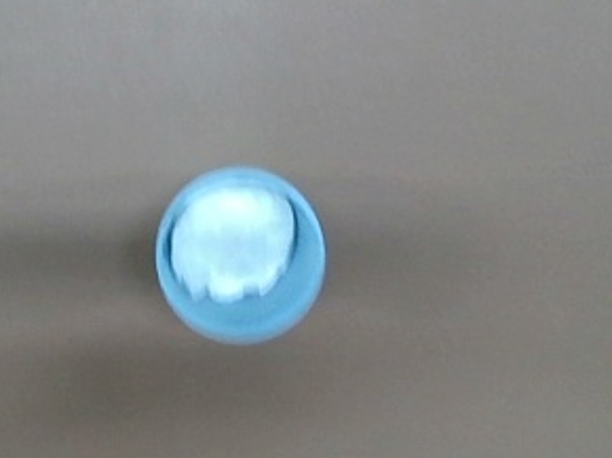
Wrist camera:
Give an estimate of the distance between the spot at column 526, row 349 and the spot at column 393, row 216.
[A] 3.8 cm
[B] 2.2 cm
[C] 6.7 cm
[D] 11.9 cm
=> [D]
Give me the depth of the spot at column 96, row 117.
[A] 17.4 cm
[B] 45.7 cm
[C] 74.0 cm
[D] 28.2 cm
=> [B]
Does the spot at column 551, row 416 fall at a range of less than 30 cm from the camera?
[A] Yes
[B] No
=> [B]
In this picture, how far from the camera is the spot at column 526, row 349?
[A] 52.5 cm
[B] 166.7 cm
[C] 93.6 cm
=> [A]
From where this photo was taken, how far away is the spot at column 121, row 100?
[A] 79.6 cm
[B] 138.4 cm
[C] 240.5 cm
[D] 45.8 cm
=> [D]
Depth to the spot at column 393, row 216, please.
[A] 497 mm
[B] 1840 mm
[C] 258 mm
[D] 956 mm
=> [A]
